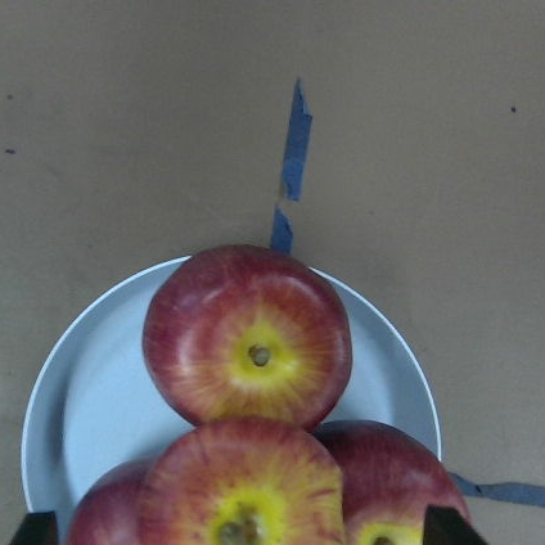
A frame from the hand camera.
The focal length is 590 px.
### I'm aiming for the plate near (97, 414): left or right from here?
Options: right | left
left

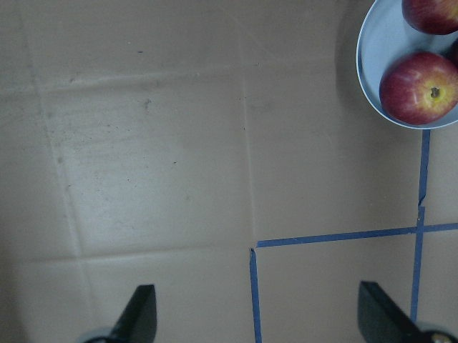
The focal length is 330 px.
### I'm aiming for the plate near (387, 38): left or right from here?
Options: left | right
right

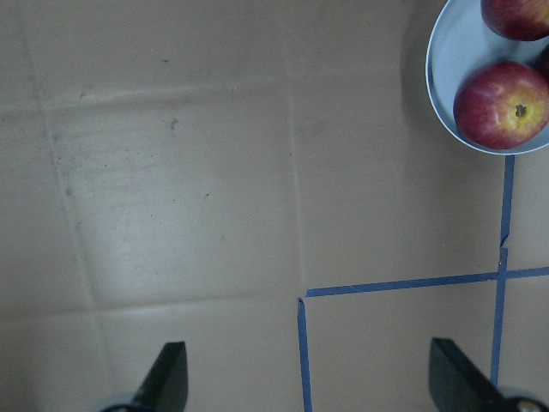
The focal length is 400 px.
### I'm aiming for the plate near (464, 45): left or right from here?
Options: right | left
right

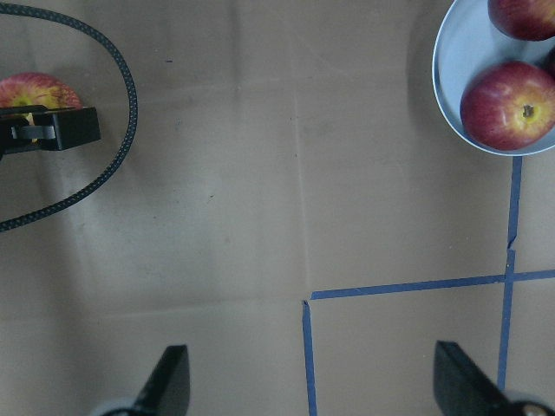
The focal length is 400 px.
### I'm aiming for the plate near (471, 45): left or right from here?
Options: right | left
right

